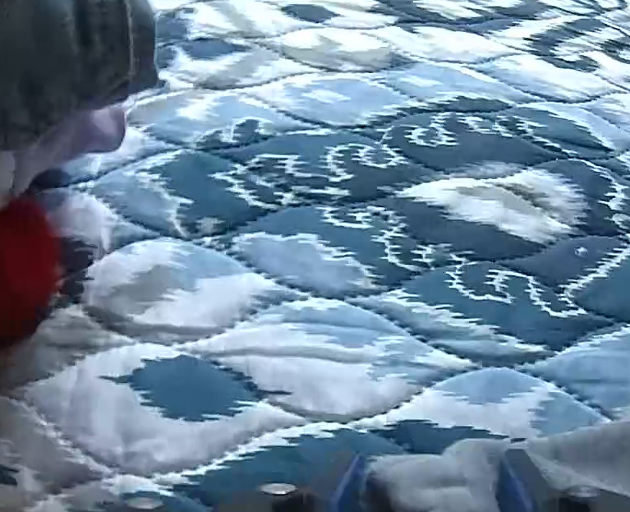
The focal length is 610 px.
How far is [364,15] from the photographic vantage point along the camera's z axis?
34.4 centimetres

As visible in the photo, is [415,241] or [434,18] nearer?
[415,241]

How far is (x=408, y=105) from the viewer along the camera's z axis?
0.289 meters

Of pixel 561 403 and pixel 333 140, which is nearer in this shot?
pixel 561 403

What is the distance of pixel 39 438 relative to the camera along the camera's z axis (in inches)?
6.83

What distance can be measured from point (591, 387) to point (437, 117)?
14.8 centimetres

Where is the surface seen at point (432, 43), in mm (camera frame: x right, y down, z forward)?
(62, -121, 329)

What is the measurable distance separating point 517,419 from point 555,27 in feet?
0.925

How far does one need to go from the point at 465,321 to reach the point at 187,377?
0.320 feet

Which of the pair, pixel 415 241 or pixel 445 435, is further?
pixel 415 241

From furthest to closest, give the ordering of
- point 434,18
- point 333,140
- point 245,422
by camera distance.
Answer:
1. point 434,18
2. point 333,140
3. point 245,422

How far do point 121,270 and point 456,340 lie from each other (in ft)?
0.402

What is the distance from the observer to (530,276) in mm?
229

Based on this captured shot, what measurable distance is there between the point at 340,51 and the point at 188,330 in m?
0.183

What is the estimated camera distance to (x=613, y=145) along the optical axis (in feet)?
0.940

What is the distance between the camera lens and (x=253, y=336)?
20.2 centimetres

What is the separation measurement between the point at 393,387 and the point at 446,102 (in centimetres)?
16.0

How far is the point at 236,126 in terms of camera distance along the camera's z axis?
270 millimetres

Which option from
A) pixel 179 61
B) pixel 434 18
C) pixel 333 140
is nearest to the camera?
pixel 333 140

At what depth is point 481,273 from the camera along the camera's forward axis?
0.226 meters

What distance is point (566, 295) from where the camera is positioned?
0.224 metres

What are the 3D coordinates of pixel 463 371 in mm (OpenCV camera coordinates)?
(50, 39, 200)

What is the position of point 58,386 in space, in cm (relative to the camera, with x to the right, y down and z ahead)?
(-8.5, 4.0, 18.6)
